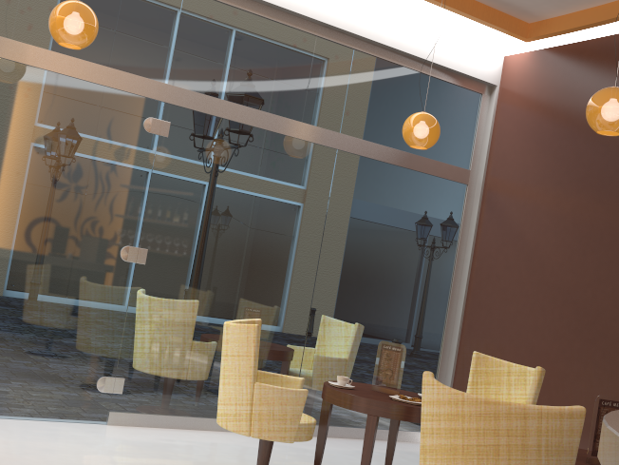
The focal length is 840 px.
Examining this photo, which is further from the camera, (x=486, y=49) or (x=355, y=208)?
(x=486, y=49)

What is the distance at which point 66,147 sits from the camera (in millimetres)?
6118

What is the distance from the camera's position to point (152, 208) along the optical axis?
6483 millimetres

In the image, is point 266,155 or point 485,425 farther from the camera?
point 266,155

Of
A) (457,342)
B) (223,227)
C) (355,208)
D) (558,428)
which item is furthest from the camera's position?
(457,342)

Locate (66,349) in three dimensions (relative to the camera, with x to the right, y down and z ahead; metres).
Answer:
(-1.79, 0.86, 6.17)

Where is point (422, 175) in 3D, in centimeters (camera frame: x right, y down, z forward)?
(105, -53, 787)

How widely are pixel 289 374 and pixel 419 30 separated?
10.8 feet

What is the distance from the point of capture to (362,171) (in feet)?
24.6

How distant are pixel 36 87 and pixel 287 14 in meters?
2.19

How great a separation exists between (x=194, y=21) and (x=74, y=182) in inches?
62.6

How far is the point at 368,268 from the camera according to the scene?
7.59 metres

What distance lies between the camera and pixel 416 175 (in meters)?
7.83

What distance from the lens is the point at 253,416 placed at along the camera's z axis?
5012 mm

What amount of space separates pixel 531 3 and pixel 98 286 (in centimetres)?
434

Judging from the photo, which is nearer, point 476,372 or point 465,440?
point 465,440

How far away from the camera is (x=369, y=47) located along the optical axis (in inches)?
295

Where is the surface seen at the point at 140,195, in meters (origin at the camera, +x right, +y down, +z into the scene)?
(-1.30, -0.28, 6.42)

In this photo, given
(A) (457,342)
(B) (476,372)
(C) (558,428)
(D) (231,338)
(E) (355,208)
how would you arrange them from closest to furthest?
(C) (558,428)
(D) (231,338)
(B) (476,372)
(E) (355,208)
(A) (457,342)

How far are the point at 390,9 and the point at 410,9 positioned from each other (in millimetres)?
200

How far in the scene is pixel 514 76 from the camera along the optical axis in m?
8.08

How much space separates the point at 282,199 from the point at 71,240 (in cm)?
181

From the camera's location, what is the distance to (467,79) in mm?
8105
